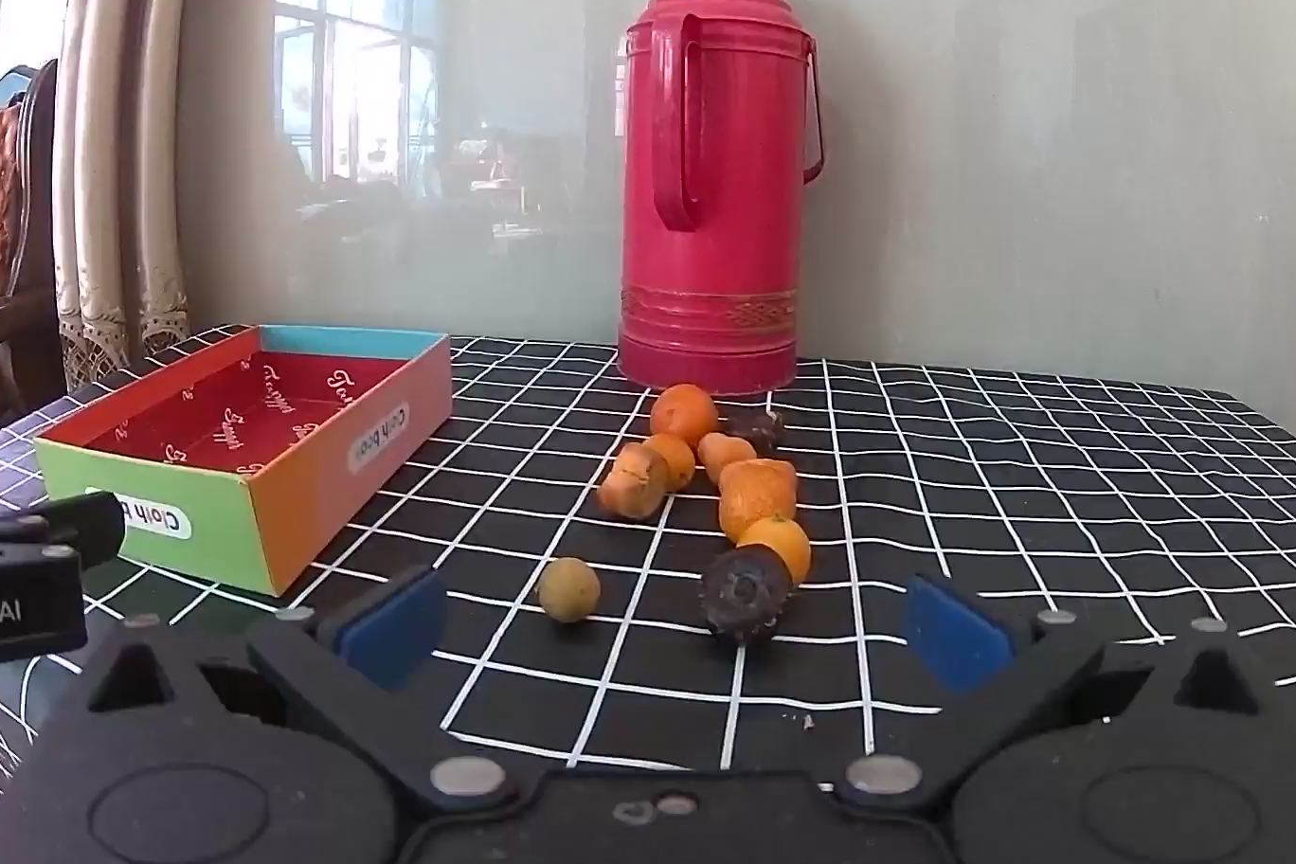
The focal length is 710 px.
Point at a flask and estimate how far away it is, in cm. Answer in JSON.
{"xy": [714, 182], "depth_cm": 47.2}
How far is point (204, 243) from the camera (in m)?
0.70
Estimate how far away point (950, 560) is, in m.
0.31
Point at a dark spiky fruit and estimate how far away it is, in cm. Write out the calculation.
Pixel: (746, 597)
Endpoints: (722, 634), (764, 549)
Span in the image = sqrt((764 - 722)^2 + (634 - 549)^2) = 95 px
True span ≈ 3.5 cm
Distance from the camera = focal length * true span / span in the image = 710 * 3.5 / 95 = 26.2 cm
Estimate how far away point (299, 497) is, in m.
0.27
